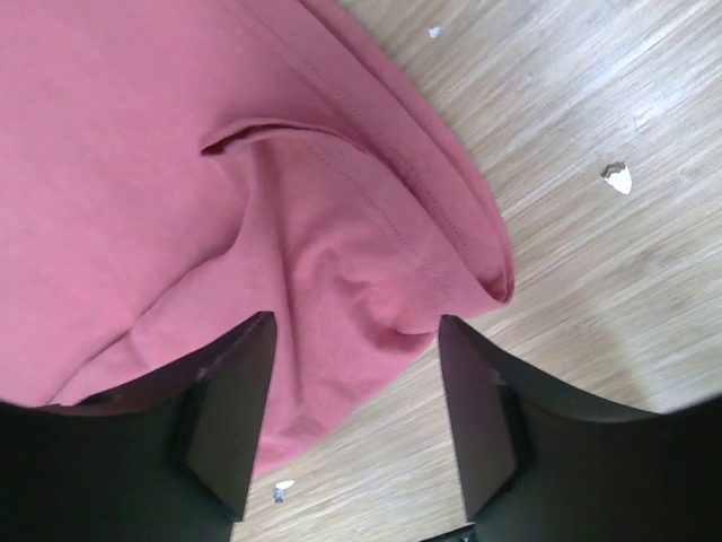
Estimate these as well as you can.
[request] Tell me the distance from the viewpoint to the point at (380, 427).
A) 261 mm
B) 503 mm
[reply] A
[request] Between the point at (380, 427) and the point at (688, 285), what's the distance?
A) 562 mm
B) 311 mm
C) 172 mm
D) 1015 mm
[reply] C
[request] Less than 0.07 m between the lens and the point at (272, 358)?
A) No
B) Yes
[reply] A
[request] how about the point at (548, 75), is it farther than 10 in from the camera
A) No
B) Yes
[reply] A
